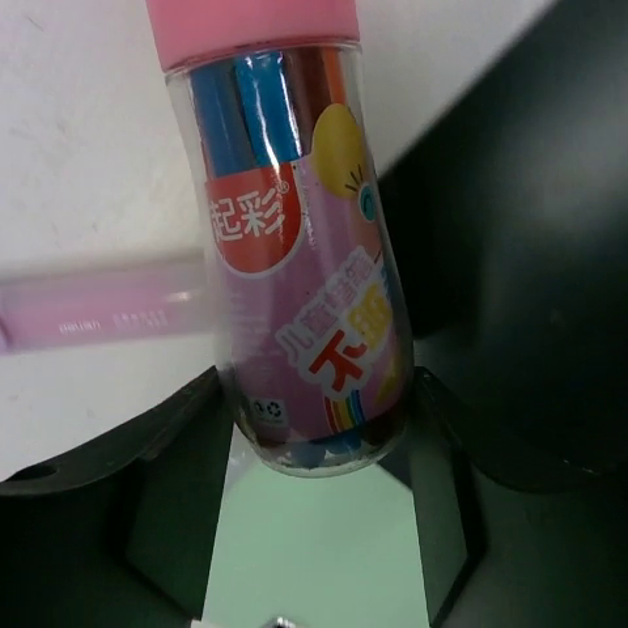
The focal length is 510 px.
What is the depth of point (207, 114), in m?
0.10
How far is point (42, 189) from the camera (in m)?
0.15
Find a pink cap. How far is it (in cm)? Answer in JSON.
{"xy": [194, 29], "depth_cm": 9.9}
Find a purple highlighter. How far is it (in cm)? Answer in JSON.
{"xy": [158, 300], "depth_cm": 16.0}
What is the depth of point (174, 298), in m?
0.16
